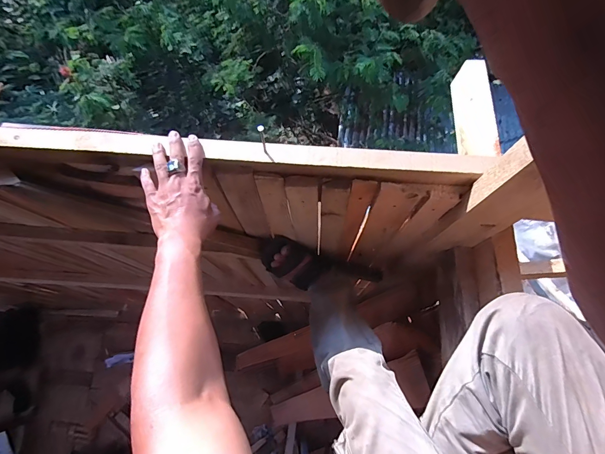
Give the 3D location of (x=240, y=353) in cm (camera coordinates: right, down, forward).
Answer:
(-42.5, 87.3, 237.9)

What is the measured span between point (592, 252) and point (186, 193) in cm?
42.8

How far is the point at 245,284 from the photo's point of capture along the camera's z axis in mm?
1595

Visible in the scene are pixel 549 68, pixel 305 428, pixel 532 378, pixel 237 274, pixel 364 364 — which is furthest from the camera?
pixel 305 428

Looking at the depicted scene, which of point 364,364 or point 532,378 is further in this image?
point 364,364

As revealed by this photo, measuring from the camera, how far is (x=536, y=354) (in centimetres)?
40.7

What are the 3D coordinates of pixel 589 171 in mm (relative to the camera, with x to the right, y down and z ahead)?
(115, -22, 136)

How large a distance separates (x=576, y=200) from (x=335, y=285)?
68.8cm

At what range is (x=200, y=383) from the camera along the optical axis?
0.280 meters

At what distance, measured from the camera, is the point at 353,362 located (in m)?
0.553

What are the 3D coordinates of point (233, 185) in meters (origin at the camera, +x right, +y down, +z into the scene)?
(-0.112, -0.067, 0.556)

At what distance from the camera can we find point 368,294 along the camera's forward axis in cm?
114.1

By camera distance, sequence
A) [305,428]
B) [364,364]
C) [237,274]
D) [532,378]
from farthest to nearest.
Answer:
[305,428]
[237,274]
[364,364]
[532,378]

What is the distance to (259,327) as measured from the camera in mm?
2506

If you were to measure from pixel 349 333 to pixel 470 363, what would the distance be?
229 millimetres

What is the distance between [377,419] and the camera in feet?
1.535

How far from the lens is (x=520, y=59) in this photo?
0.394 feet

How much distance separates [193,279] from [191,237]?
0.240 feet

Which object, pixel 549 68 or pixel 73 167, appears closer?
pixel 549 68

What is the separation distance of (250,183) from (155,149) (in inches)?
5.74

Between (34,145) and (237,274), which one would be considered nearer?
(34,145)

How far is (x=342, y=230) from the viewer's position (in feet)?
2.327

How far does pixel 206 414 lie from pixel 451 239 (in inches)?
21.85
